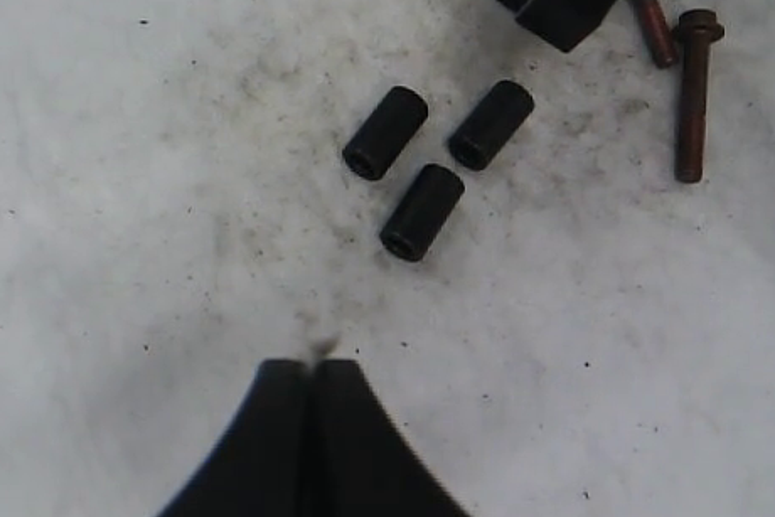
I need the length of the sleeves seen at (423,213). Give it in centimetres.

4 centimetres

What does the sleeves seen at (423,213) measure across (centimetres)?

2 centimetres

Compute the depth of the sleeves seen at (423,213) in camera coordinates. Give it in centimetres.

30 centimetres

